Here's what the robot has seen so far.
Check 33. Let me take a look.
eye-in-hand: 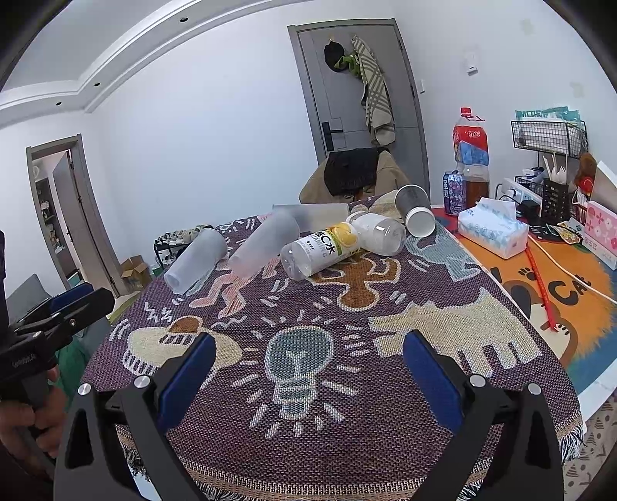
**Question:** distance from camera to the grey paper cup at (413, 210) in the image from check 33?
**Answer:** 430 mm

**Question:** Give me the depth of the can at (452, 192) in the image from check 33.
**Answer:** 498 mm

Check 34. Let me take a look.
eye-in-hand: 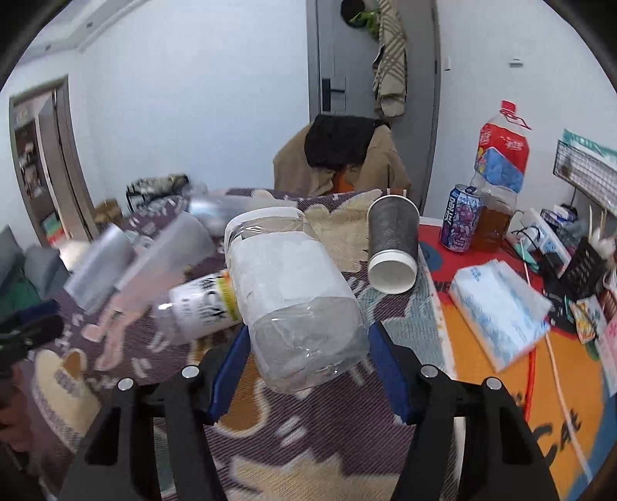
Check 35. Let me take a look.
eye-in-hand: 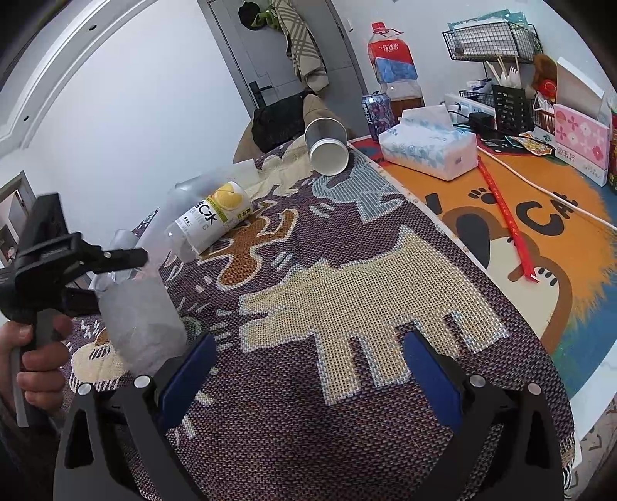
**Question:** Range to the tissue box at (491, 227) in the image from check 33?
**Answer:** 334 mm

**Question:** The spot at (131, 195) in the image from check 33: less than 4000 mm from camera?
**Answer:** yes

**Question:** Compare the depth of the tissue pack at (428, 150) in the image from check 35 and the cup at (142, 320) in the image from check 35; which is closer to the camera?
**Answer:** the cup

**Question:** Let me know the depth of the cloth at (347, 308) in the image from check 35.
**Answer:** 171 mm

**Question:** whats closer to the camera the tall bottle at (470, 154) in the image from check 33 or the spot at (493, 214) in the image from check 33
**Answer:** the spot at (493, 214) in the image from check 33

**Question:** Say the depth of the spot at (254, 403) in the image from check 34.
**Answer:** 191 mm

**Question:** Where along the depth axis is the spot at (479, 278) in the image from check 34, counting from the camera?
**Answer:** 241 mm

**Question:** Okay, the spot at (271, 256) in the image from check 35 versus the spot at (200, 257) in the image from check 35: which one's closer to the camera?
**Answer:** the spot at (271, 256) in the image from check 35

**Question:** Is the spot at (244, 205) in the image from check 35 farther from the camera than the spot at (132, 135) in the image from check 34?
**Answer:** no

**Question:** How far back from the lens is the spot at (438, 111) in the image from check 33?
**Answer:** 1184 mm

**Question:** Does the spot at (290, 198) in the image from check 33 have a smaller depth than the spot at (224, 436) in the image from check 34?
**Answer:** no

